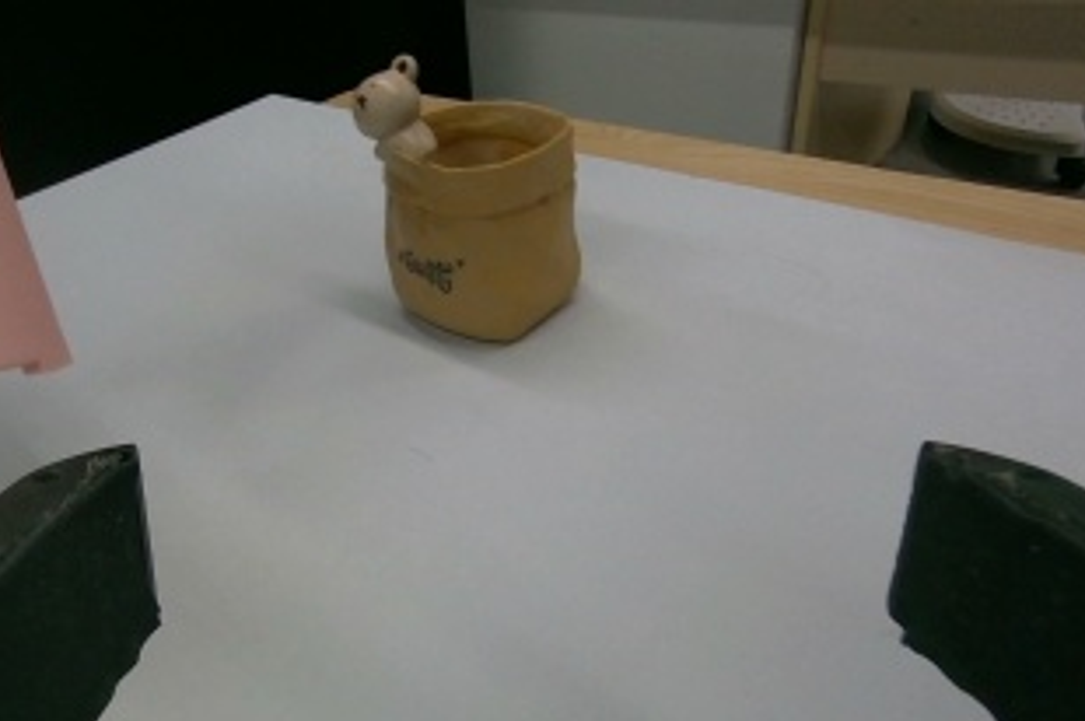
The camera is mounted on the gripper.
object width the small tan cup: 0.075 metres
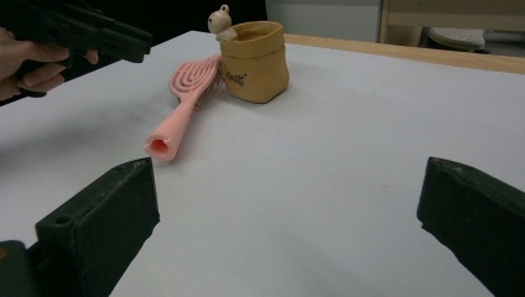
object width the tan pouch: 0.074 metres
